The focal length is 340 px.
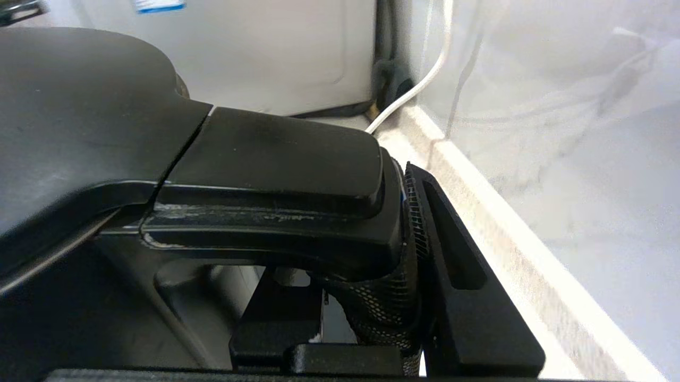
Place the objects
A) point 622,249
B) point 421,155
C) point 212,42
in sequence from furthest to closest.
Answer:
1. point 421,155
2. point 212,42
3. point 622,249

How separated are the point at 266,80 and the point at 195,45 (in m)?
0.090

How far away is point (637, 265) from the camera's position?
22.0 cm

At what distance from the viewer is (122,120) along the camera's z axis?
0.249 feet

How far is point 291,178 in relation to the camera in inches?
2.76

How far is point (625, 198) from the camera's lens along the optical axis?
8.56 inches

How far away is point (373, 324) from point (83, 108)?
8.2 centimetres

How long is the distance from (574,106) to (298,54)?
0.307 m

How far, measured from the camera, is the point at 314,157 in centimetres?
7.7

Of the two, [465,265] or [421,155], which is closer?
[465,265]

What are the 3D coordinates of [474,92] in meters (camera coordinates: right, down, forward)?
(0.130, -0.102, 0.341)

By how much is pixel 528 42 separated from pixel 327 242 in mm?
275

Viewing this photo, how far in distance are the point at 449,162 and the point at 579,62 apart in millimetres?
173

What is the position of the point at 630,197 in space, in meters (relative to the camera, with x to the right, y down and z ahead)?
(0.181, 0.002, 0.215)

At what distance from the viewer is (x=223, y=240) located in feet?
0.215

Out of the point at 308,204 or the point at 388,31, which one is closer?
the point at 308,204

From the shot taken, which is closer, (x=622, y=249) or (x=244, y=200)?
(x=244, y=200)

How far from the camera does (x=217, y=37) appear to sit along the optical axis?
1.238 ft

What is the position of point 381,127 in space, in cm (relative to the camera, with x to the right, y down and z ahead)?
(5.5, -9.8, 50.3)

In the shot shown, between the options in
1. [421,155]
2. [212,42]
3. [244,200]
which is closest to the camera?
[244,200]

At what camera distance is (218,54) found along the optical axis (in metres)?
0.390

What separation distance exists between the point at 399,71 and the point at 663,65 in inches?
12.19

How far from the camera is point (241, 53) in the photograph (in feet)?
1.307
